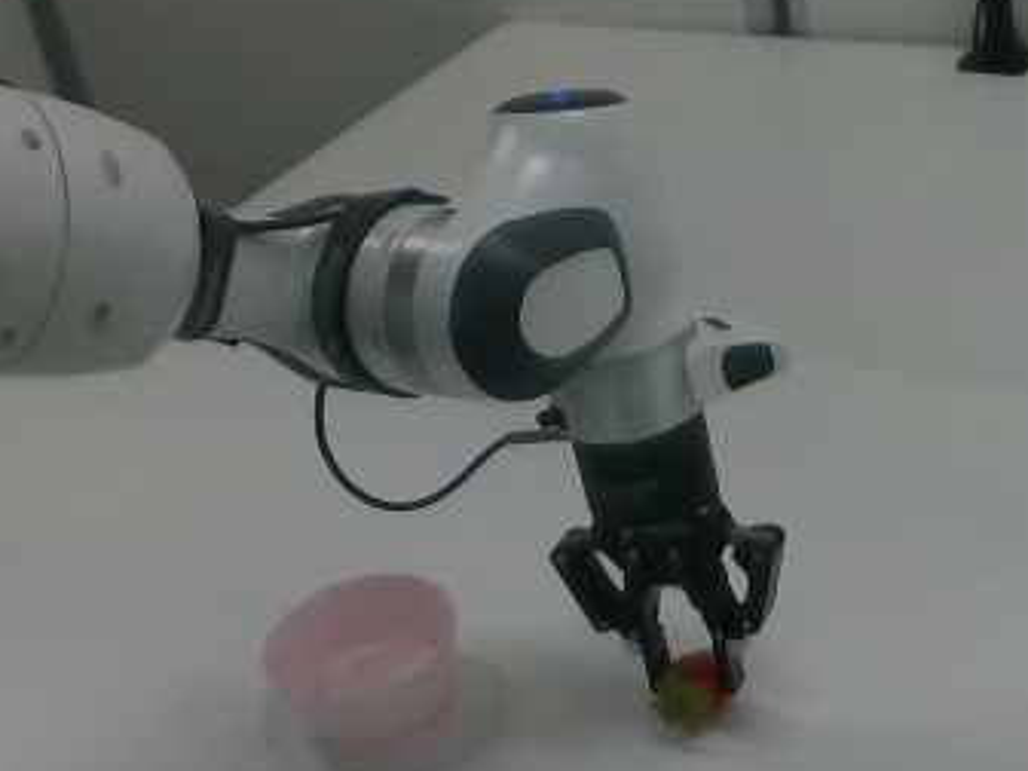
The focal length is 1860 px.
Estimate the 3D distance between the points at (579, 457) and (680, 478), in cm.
5.6
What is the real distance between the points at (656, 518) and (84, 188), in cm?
40.0
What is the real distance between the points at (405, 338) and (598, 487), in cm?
16.5
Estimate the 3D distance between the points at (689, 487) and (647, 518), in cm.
2.8
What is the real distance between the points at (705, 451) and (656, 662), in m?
0.143
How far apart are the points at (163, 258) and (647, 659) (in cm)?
45.0
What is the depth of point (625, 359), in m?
0.957
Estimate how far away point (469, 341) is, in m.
0.864
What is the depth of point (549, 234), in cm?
88.2
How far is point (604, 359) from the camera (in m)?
0.956
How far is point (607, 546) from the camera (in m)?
1.049
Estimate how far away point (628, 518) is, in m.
1.003
